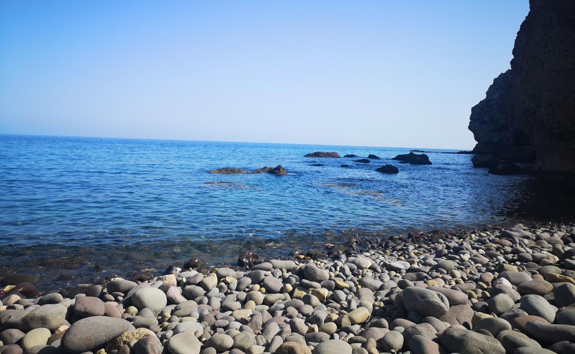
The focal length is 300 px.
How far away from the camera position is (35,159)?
33312 mm

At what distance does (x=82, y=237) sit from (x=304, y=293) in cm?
724

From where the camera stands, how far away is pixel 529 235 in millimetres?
9367

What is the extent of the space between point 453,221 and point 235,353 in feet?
39.9

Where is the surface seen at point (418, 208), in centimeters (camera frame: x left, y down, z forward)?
(-664, 161, 1527)

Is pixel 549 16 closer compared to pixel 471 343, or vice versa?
pixel 471 343

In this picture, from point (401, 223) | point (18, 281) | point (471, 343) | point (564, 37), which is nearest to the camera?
point (471, 343)

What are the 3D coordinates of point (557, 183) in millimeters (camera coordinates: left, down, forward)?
(-21720, 516, 24188)

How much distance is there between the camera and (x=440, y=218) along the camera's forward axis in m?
13.3

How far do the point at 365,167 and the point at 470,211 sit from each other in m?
28.4

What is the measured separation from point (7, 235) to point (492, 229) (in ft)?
52.7

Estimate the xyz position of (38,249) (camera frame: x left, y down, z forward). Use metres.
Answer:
(6.54, 1.91, 7.91)

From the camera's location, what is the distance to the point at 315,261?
24.7ft

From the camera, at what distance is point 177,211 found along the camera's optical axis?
12742 mm

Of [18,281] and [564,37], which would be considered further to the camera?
[564,37]

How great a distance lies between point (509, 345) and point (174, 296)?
15.6 ft

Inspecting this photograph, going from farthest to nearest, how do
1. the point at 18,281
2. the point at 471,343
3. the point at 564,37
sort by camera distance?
the point at 564,37
the point at 18,281
the point at 471,343

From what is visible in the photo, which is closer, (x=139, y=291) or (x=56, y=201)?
(x=139, y=291)

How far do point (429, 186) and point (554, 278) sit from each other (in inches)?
818

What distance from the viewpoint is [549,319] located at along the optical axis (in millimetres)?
3818

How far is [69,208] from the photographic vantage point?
40.2 feet

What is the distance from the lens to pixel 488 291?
5121 mm

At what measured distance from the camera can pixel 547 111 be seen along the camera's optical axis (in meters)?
25.9
